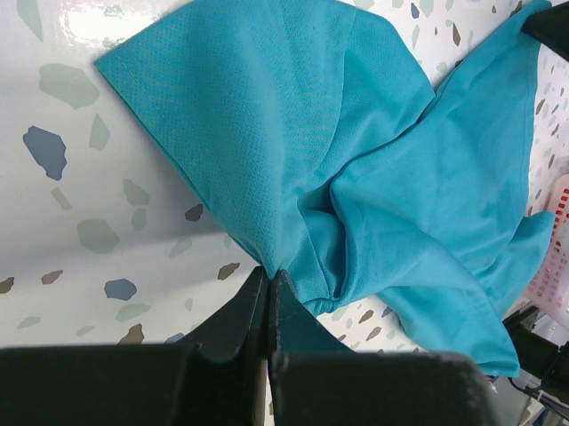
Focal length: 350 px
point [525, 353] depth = 54.7 centimeters
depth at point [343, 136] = 20.8 centimeters
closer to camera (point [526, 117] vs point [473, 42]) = point [473, 42]
